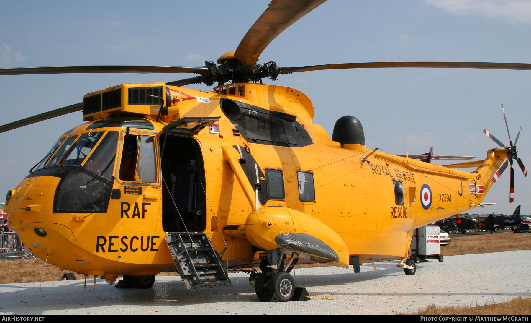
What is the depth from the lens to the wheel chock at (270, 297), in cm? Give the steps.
Edge pixels: (259, 298), (278, 298)
True size across the line of sight ≈ 35.1 cm
Apparent size = 278 - 259 = 19 px
Focal length ≈ 430 px
Depth = focal length × true size / apparent size = 430 × 35.1 / 19 = 794.4 cm
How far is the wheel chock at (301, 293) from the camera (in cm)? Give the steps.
Edge pixels: (291, 299), (310, 299)
True size across the line of sight ≈ 35.7 cm
Apparent size = 310 - 291 = 19 px
Depth = focal length × true size / apparent size = 430 × 35.7 / 19 = 807.9 cm
